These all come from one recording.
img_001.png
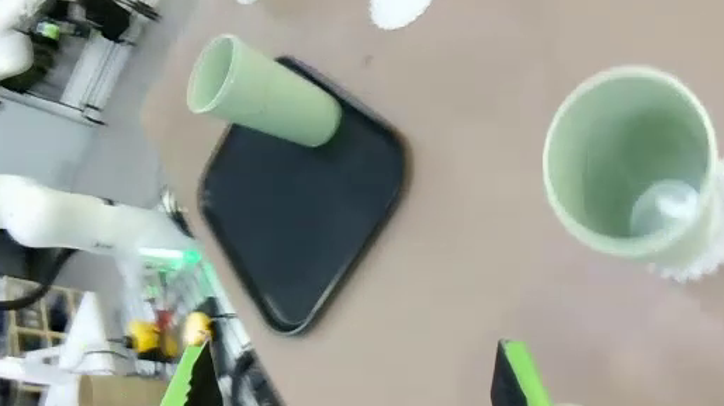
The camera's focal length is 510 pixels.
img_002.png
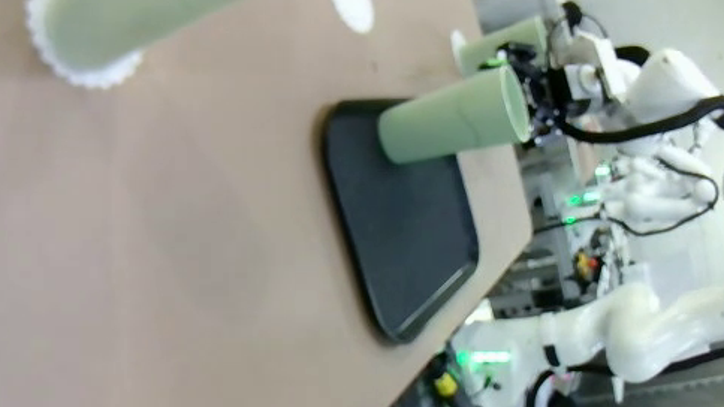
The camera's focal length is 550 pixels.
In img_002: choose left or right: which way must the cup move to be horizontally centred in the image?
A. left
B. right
A
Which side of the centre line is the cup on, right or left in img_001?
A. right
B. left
B
